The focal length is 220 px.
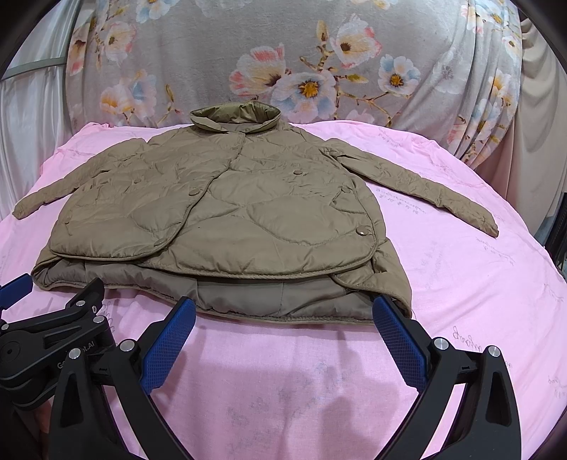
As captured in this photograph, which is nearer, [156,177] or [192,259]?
[192,259]

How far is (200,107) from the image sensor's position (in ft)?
1.969

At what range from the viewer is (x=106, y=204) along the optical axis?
0.766 ft

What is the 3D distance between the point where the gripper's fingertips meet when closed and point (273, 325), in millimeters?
38

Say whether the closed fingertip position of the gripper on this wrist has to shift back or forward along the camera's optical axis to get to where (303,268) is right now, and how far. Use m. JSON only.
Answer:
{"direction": "forward", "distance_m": 0.030}

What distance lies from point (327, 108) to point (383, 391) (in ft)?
2.507

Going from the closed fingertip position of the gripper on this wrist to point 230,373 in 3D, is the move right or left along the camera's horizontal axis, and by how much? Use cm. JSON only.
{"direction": "left", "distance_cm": 3.7}

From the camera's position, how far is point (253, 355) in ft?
0.436

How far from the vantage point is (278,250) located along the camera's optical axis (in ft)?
0.552

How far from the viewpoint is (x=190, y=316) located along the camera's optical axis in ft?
0.338

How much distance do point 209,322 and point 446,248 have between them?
29.8cm

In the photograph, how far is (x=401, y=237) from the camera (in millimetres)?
254

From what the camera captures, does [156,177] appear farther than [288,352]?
Yes

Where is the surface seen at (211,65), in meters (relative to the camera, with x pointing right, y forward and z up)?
(-0.228, 0.496, 0.527)

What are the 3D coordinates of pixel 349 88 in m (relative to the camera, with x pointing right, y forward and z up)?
(0.211, 0.580, 0.489)

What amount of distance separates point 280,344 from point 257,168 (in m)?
0.258

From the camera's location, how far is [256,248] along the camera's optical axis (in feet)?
0.545

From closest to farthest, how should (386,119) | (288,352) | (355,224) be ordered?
(288,352)
(355,224)
(386,119)

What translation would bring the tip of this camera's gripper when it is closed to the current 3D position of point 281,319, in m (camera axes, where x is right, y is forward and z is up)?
(-0.003, 0.012, -0.019)

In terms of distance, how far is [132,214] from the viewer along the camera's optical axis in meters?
0.191

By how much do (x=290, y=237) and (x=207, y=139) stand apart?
16.45 inches

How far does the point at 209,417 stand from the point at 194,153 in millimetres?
420

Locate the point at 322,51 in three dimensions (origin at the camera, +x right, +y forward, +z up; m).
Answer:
(0.112, 0.480, 0.561)

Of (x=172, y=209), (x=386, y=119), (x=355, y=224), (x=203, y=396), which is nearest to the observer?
(x=203, y=396)

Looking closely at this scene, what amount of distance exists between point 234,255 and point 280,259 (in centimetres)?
3.3

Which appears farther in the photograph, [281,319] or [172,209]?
[172,209]

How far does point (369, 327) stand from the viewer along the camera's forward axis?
0.496ft
